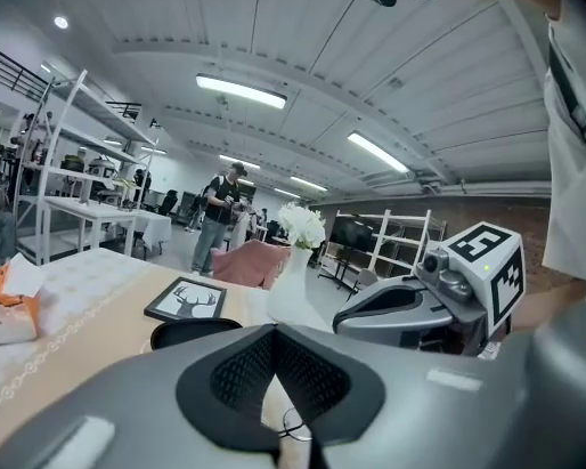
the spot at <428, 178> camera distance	121.5 inches
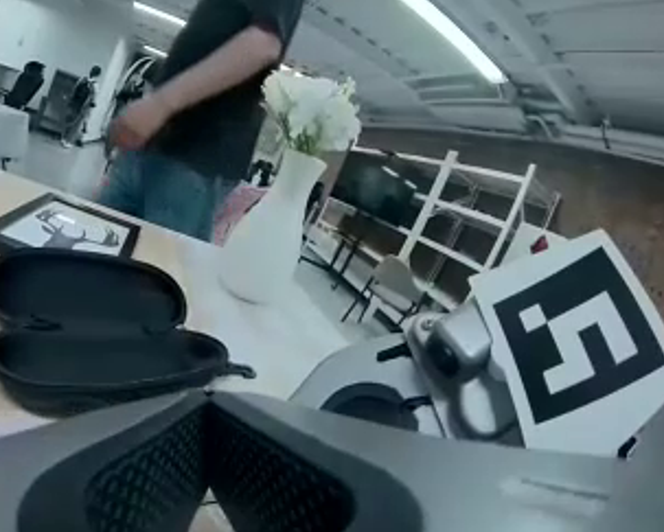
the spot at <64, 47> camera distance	122.5 inches
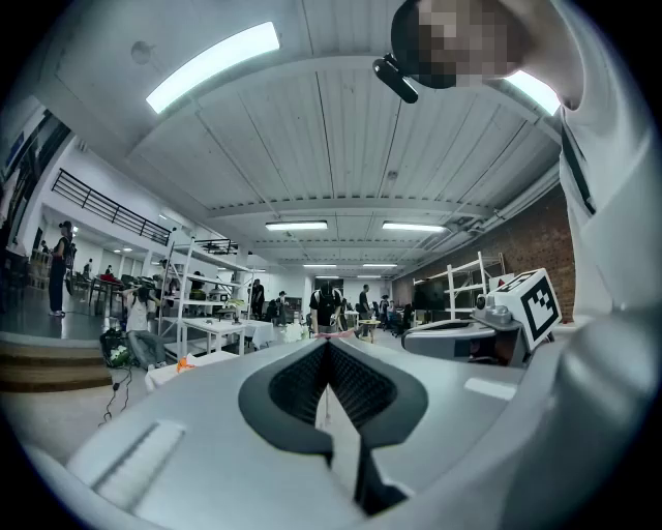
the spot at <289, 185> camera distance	90.9 inches
